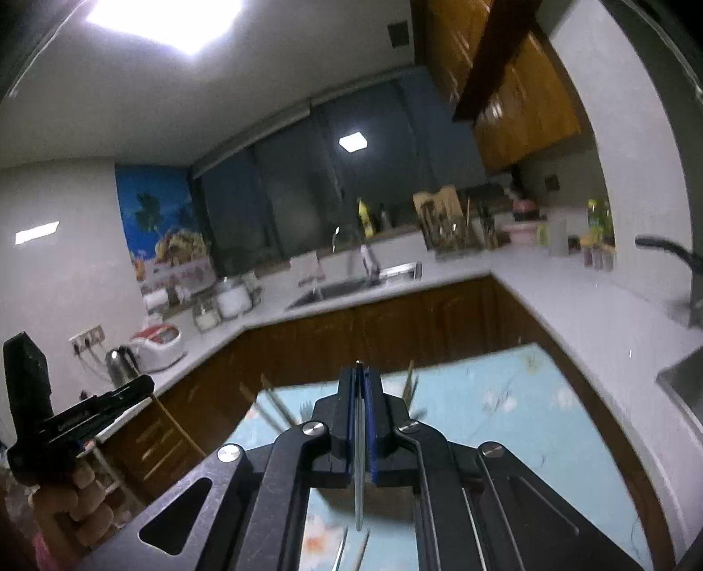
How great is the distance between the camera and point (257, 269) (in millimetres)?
2149

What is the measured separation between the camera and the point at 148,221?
1681 millimetres

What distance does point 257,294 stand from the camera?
2147 millimetres

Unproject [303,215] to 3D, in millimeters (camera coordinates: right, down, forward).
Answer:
(-379, -550, 2101)

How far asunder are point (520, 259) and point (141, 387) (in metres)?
1.401

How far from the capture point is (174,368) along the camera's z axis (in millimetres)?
1114

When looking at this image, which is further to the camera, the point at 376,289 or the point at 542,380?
the point at 376,289

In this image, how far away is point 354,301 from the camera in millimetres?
1376

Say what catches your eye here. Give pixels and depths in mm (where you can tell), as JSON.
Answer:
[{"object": "table", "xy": [506, 425], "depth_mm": 373}, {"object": "thin metal utensil handle", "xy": [359, 470]}, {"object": "wooden chair", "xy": [158, 442], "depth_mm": 808}]

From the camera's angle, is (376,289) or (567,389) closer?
(567,389)

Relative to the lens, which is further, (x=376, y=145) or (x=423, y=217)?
(x=376, y=145)

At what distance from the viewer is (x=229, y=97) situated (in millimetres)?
1430

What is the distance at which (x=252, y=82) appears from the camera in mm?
1362

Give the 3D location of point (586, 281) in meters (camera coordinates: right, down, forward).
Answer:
(0.763, -0.030, 0.648)

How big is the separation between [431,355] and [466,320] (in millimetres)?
265

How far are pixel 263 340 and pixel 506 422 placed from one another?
4.799ft

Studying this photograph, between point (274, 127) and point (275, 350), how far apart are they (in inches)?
68.27

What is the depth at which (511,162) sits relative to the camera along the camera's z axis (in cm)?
110.7
